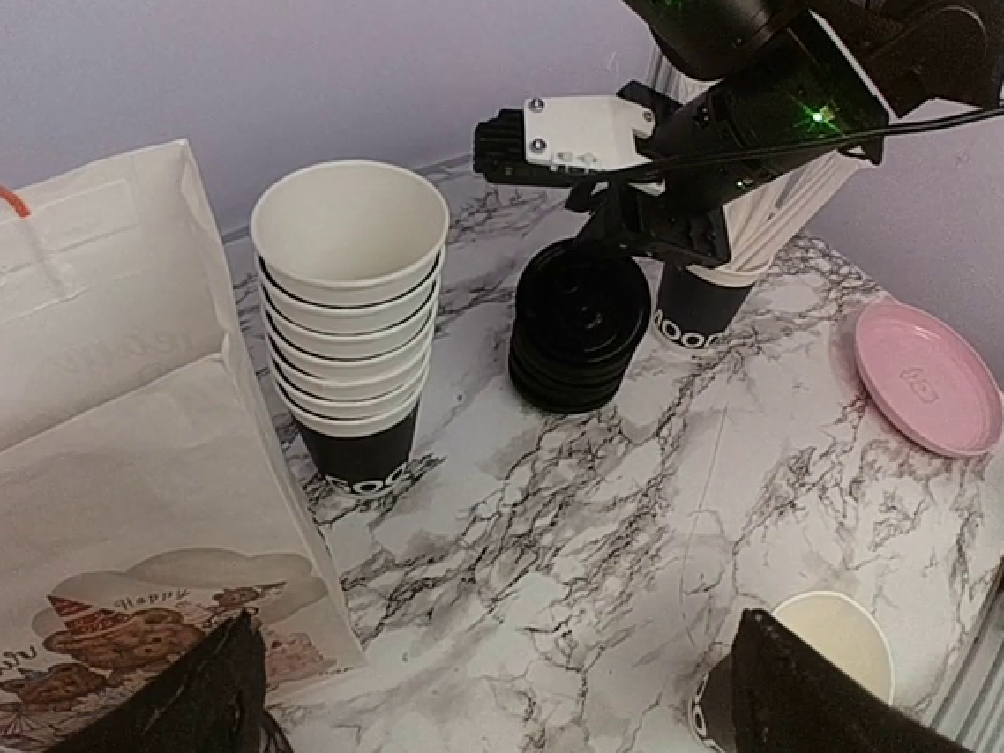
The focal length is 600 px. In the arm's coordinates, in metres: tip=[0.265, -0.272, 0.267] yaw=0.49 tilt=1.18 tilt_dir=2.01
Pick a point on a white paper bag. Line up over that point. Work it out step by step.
White paper bag: at (120, 508)
Spot straight below the gripper: (447, 751)
Offset right in the picture ≈ -0.091 m
Offset up in the picture ≈ 0.031 m
Picture right, in the arm's axes = (cos(yaw), sin(yaw)) = (cos(0.49), sin(0.49)) = (0.882, 0.471)
Picture up, in the arm's axes = (-sin(yaw), cos(yaw)) = (-0.471, 0.882)
Move = offset right × picture right + offset up × picture up = -0.091 × (0.882, 0.471) + 0.031 × (-0.471, 0.882) = (-0.095, -0.016) m
Goal = tip + move = (0.265, -0.272) + (-0.095, -0.016) = (0.170, -0.288) m
Distance to move = √((-0.095)² + (-0.016)²) = 0.096 m
Lined up before the move (within 0.02 m)? 0.096 ≥ 0.02, so no
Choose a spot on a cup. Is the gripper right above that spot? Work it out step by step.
Cup: at (348, 235)
Spot straight below the gripper: (447, 751)
Offset right in the picture ≈ -0.063 m
Offset up in the picture ≈ 0.209 m
Picture right, in the arm's axes = (cos(yaw), sin(yaw)) = (cos(0.49), sin(0.49)) = (0.882, 0.471)
Picture up, in the arm's axes = (-sin(yaw), cos(yaw)) = (-0.471, 0.882)
Move = offset right × picture right + offset up × picture up = -0.063 × (0.882, 0.471) + 0.209 × (-0.471, 0.882) = (-0.154, 0.155) m
Goal = tip + move = (0.265, -0.272) + (-0.154, 0.155) = (0.111, -0.117) m
Distance to move = √((-0.154)² + 0.155²) = 0.218 m
Lined up (within 0.02 m)? 0.218 ≥ 0.02, so no
